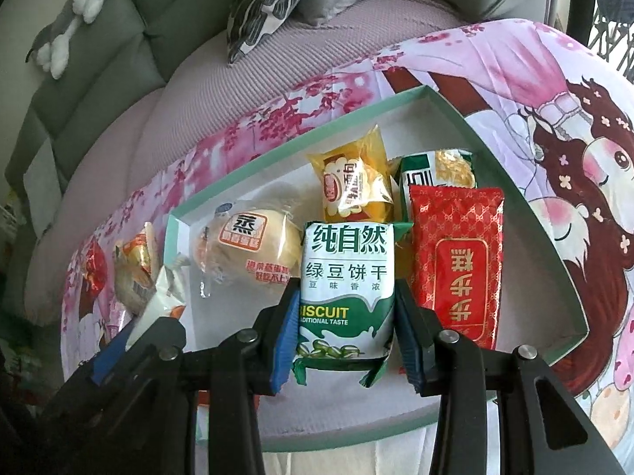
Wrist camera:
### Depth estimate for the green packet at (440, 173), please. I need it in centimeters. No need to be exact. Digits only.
17

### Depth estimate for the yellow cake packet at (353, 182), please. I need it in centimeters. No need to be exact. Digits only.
17

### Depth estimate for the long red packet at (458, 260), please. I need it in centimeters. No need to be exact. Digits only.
14

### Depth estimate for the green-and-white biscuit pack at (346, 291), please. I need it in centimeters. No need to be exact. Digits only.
11

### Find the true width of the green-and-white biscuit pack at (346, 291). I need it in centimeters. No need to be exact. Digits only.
4

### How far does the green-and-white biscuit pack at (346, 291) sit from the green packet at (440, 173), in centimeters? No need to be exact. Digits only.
11

